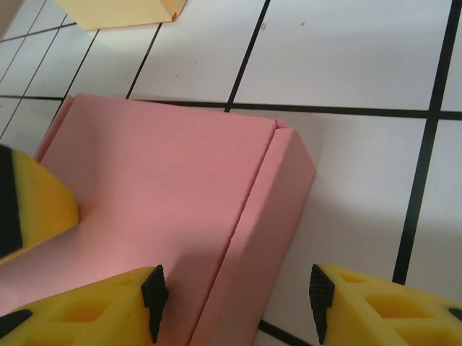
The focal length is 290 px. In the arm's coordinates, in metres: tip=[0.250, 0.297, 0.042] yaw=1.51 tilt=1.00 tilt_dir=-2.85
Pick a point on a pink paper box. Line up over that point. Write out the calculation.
Pink paper box: pixel (193, 191)
Going straight down, the gripper lands at: (237, 281)
Error right in the image ≈ -0.013 m
Error up in the image ≈ 0.031 m
Image right, in the arm's axes = (cos(yaw), sin(yaw)) = (cos(1.51), sin(1.51)) = (0.061, 0.998)
Image up, in the arm's axes = (-sin(yaw), cos(yaw)) = (-0.998, 0.061)
Move = error right * image right + error up * image up = -0.013 * (0.061, 0.998) + 0.031 * (-0.998, 0.061) = (-0.032, -0.011) m
New position = tip + move = (0.250, 0.297) + (-0.032, -0.011) = (0.218, 0.286) m
Distance to move = sqrt((-0.032)^2 + (-0.011)^2) = 0.034 m
Lined up before moving (within 0.02 m)? 0.034 >= 0.02, so no
